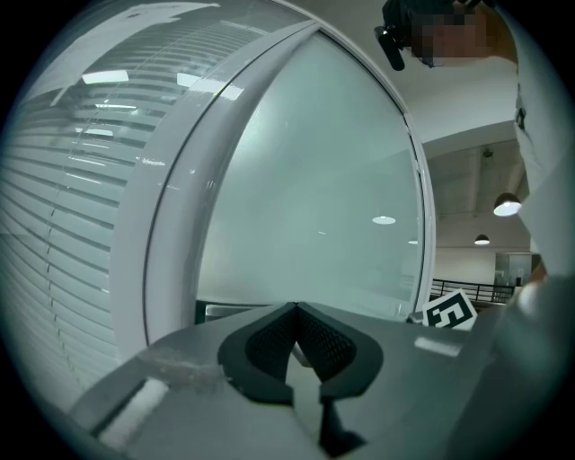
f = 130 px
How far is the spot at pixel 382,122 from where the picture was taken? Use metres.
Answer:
0.375 metres.
